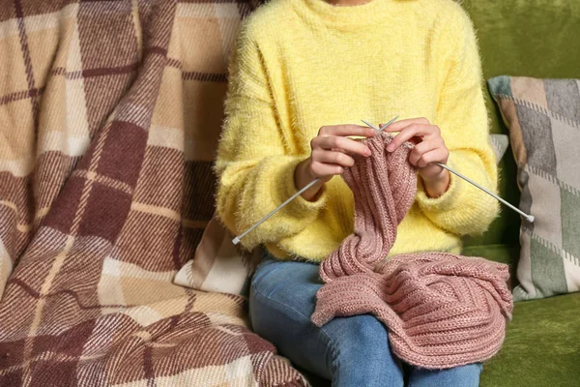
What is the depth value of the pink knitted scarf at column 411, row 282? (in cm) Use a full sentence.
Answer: The distance from the camera to the pink knitted scarf at column 411, row 282 is 209.9 centimeters.
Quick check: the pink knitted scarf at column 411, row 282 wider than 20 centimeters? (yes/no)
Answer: yes
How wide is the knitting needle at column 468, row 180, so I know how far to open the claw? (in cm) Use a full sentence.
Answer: The width across the knitting needle at column 468, row 180 works out to 0.5 centimeters.
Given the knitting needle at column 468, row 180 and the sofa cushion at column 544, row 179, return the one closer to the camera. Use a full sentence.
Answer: The nearer to the camera, of the knitting needle at column 468, row 180 and the sofa cushion at column 544, row 179, is the knitting needle.
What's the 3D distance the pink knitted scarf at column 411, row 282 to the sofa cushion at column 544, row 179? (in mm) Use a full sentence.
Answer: The pink knitted scarf at column 411, row 282 and the sofa cushion at column 544, row 179 are 627 millimeters apart.
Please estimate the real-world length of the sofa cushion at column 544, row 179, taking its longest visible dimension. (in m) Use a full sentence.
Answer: The estimate for the length of the sofa cushion at column 544, row 179 is 0.441 meters.
